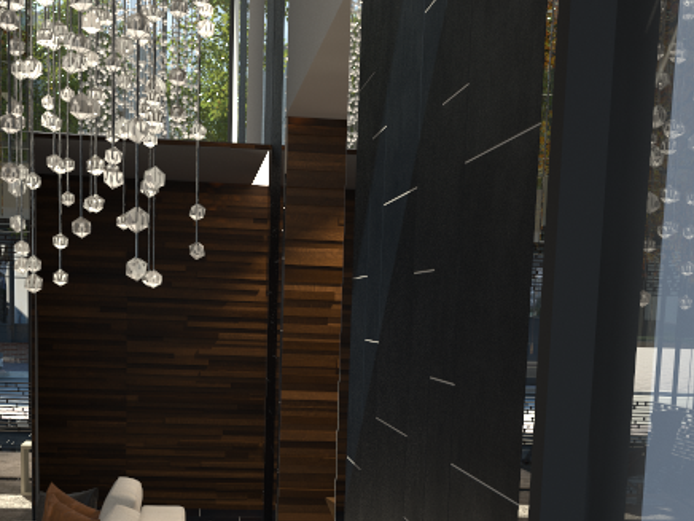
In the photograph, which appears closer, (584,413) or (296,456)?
(584,413)

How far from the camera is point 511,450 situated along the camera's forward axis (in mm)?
2119

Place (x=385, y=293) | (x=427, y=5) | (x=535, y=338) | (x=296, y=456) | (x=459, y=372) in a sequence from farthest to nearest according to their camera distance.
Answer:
(x=296, y=456) → (x=385, y=293) → (x=427, y=5) → (x=459, y=372) → (x=535, y=338)

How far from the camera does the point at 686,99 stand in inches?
56.9

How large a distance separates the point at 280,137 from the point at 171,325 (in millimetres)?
4126

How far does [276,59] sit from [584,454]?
7467 mm

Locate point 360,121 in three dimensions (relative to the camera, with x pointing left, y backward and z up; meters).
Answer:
(-0.04, -4.33, 0.40)

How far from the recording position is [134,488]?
22.6ft

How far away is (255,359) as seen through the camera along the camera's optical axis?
12.1 meters

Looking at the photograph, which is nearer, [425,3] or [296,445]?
[425,3]

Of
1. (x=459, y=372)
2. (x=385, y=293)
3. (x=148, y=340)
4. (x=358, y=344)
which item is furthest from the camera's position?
(x=148, y=340)

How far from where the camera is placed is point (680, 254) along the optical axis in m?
1.42

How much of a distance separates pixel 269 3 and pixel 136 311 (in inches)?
143

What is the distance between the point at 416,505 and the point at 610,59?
58.5 inches

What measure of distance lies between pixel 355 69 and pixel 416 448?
179 centimetres

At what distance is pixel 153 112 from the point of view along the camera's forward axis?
10.2 feet

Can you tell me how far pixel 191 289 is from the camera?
12080mm

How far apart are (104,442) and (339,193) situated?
4.91 meters

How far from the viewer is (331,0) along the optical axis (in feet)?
17.7

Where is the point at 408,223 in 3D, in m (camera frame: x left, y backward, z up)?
(-0.14, -3.29, 0.08)

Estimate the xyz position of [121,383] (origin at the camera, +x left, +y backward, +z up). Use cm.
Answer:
(195, -1198, -106)

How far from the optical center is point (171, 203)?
12088mm

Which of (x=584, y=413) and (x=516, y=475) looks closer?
(x=584, y=413)
